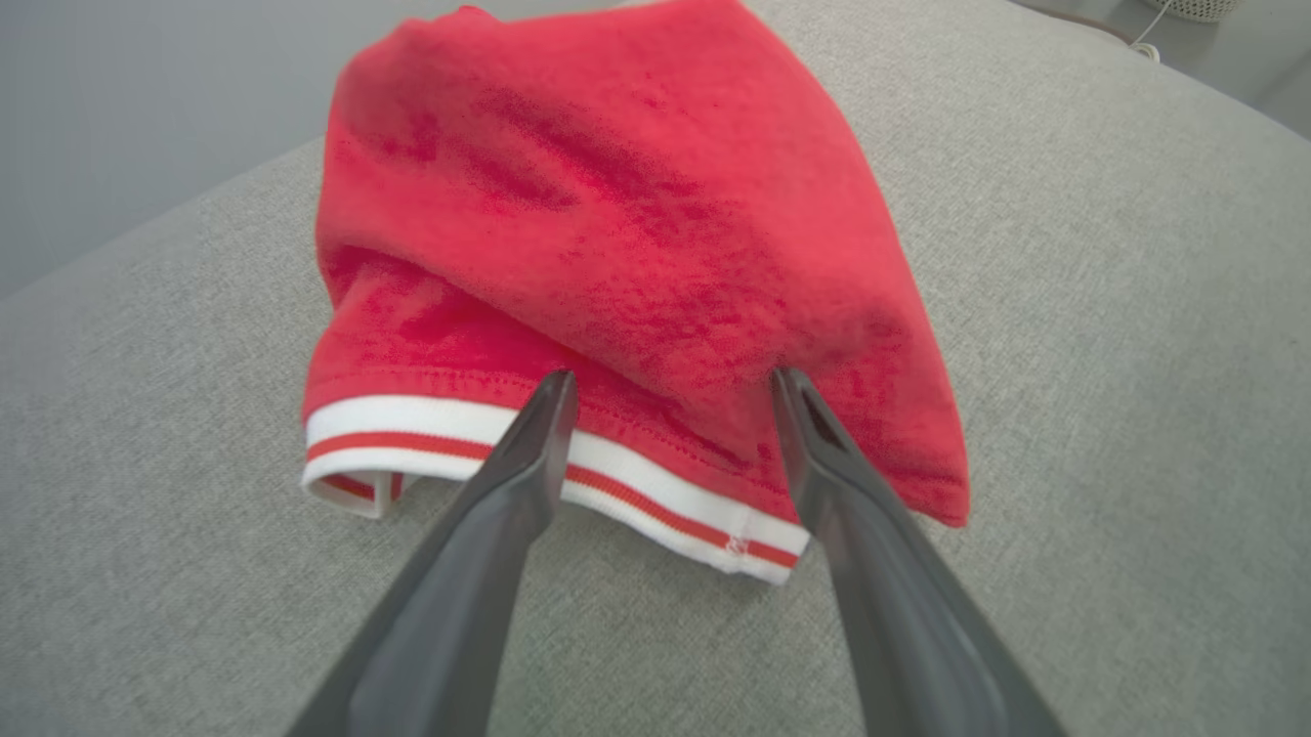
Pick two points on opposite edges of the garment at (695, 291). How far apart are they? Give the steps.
Physical size ≈ 14.5 cm
Edge pixels: (328, 291), (916, 291)
Size in pixels = 916 - 328 = 588 px
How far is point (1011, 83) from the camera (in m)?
0.295
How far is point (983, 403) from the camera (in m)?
0.170
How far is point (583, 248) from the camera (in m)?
0.097
